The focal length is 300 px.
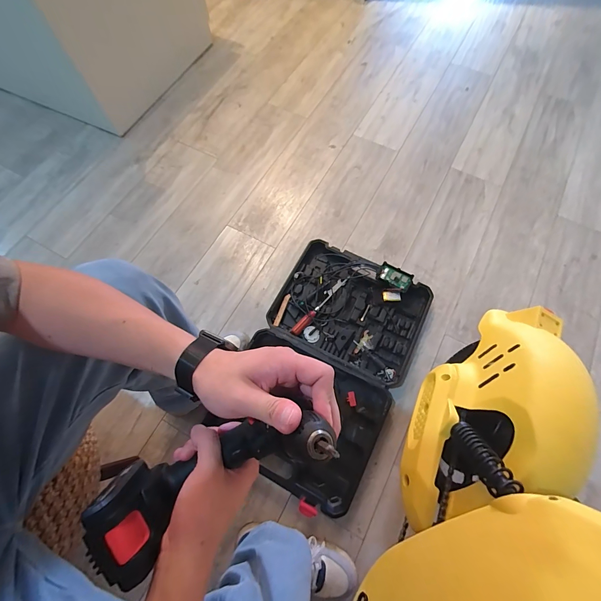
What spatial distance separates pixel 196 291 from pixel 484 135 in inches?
48.51

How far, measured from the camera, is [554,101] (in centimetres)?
122.5

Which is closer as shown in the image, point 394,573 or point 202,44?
point 394,573

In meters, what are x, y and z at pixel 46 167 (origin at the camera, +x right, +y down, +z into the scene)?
(-0.914, -0.479, 1.091)

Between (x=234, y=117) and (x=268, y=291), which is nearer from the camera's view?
(x=268, y=291)

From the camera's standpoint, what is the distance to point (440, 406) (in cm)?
57.3

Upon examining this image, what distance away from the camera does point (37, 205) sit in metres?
1.058

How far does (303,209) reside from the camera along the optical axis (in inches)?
41.46

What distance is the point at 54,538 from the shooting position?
504mm

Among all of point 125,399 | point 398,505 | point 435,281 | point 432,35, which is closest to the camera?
point 398,505

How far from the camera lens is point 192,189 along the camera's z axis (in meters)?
1.080

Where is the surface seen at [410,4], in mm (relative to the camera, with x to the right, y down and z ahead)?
(533, -1437, 1472)

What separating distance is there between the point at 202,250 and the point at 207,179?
28.0 centimetres

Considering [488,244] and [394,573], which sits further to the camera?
[488,244]

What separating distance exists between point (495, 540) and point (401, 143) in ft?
4.029

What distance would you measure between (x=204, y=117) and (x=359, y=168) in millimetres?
651

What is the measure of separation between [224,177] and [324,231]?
421mm

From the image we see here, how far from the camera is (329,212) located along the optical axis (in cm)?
106.5

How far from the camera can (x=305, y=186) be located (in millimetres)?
1101

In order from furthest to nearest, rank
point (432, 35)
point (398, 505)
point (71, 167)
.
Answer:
1. point (432, 35)
2. point (71, 167)
3. point (398, 505)

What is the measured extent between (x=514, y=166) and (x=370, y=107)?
59.5cm

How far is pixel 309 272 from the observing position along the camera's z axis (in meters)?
0.957

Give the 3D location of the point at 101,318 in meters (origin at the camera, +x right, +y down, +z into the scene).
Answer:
(-0.190, 0.017, 0.290)
